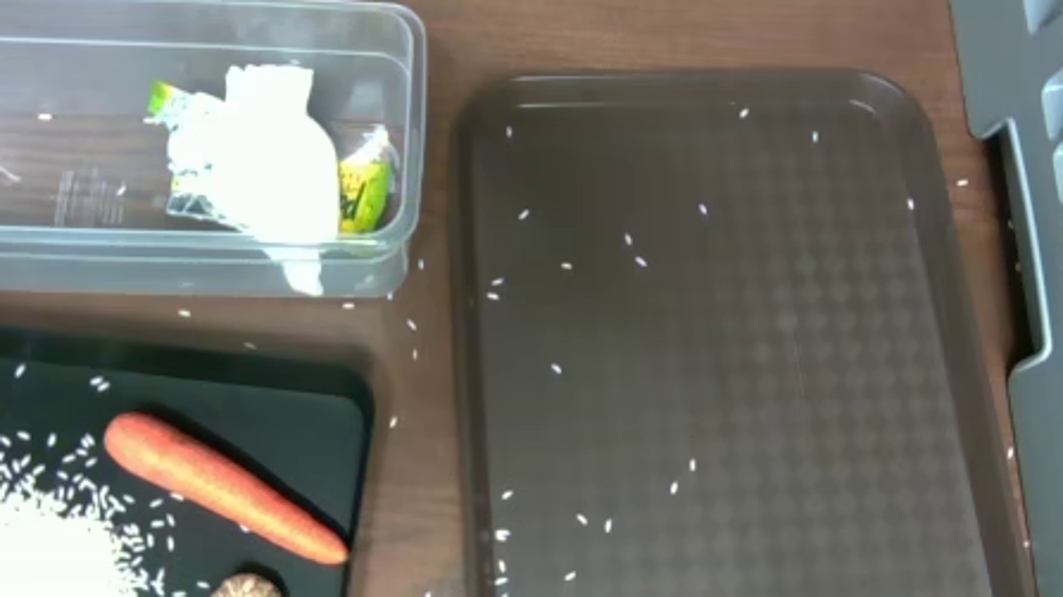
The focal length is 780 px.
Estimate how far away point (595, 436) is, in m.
0.430
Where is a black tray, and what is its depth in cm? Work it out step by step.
Position in the image: (716, 324)
Edges: (465, 443), (992, 415)
Apparent span = √((992 − 465)² + (443 − 415)²) = 528 px
Actual span ≈ 30.2 cm
Depth = focal length × actual span ÷ apparent span = 780 × 30.2 ÷ 528 = 44.6 cm
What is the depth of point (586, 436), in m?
0.429
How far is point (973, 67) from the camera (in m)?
0.491
